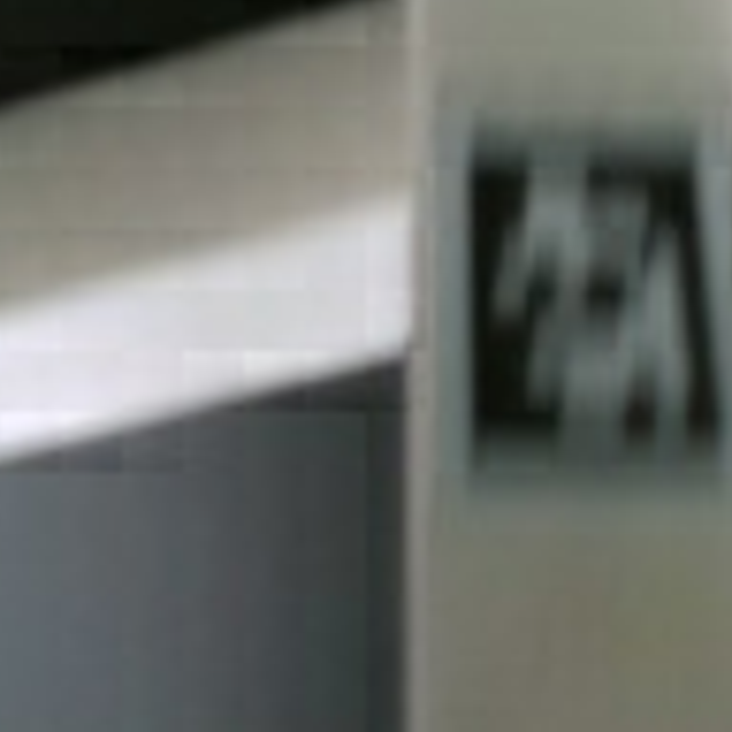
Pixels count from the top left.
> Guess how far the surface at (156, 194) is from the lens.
Maybe 0.210 meters.
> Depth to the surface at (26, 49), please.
Estimated at 0.224 meters.
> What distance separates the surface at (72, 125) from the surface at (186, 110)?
The distance is about 0.022 meters.
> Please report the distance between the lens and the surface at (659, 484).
Looks like 0.092 meters.
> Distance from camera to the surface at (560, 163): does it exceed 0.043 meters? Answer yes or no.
Yes
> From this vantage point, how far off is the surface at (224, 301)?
The camera is 0.204 meters from the surface at (224, 301).
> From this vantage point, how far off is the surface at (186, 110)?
The depth is 0.215 meters.
